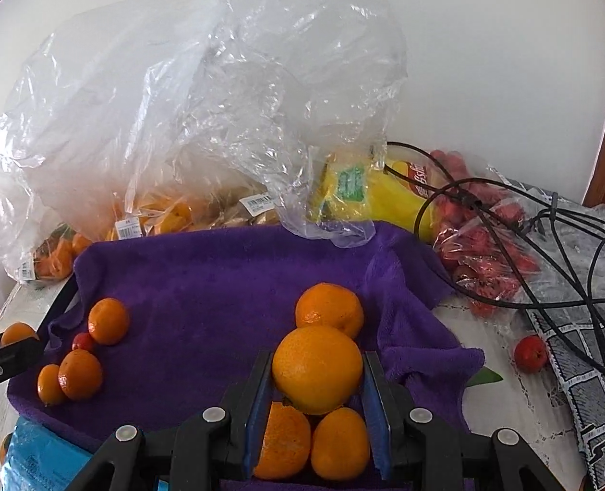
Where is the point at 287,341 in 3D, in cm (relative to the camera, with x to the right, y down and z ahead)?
(-0.6, 3.5, 10.6)

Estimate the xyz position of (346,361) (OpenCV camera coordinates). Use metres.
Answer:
(0.016, 0.040, 0.098)

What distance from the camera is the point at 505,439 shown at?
52mm

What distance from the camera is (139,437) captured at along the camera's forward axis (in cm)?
5.8

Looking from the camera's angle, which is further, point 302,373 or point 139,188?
point 139,188

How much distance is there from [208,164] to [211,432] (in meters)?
0.219

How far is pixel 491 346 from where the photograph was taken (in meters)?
0.172

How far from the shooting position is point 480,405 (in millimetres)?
141

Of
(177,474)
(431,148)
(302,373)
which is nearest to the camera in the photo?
(177,474)

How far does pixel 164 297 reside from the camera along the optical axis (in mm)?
250

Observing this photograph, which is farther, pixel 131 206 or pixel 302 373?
pixel 131 206

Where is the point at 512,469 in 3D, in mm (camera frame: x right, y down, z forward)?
(50, 51, 41)

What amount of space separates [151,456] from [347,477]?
0.096m

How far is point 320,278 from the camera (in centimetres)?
24.2

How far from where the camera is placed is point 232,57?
0.160m

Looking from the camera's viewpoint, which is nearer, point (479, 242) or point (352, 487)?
point (352, 487)

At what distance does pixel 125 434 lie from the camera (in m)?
0.058

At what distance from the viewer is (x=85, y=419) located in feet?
0.510

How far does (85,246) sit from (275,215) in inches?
10.91

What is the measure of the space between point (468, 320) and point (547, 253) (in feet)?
0.334

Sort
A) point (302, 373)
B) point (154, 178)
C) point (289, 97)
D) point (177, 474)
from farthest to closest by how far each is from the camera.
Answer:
point (154, 178), point (289, 97), point (302, 373), point (177, 474)

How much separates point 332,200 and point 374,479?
8.41 inches

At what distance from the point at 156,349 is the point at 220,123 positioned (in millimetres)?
178
